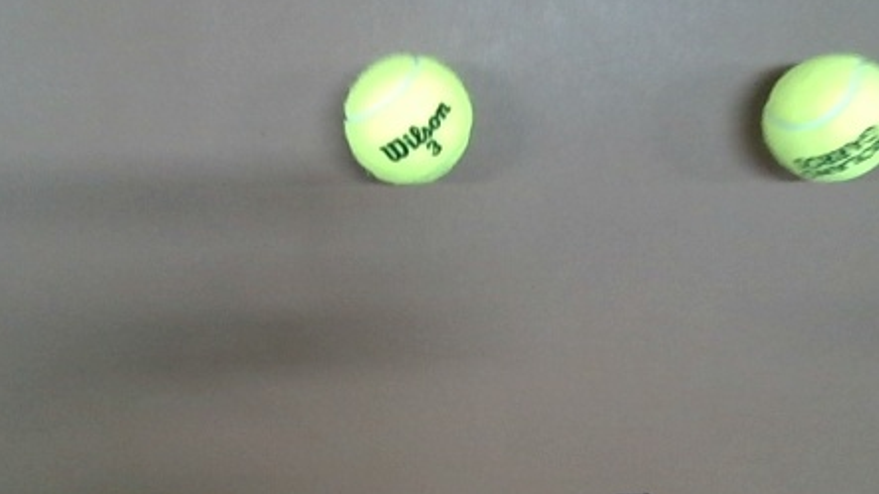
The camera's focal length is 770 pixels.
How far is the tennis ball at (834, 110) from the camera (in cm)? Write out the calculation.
Physical span ≈ 6.7 cm
Edge pixels: (834, 54), (834, 181)
Span in the image = 181 − 54 = 127 px
Distance from the camera = focal length × physical span / span in the image = 770 × 6.7 / 127 = 40.6 cm
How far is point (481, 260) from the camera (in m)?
0.454
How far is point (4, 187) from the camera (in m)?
0.435
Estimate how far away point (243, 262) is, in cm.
44.9
